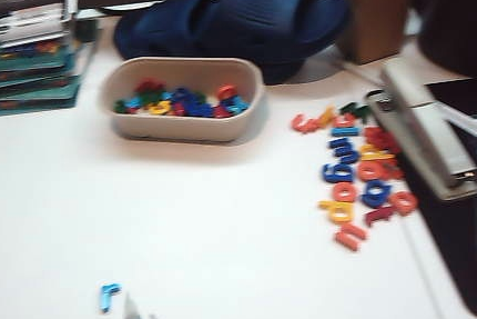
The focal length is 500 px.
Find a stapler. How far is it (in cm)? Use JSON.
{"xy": [404, 108], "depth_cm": 51.8}
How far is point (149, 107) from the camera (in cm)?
62.5
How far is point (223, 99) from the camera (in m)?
0.614
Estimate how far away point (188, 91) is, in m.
0.627
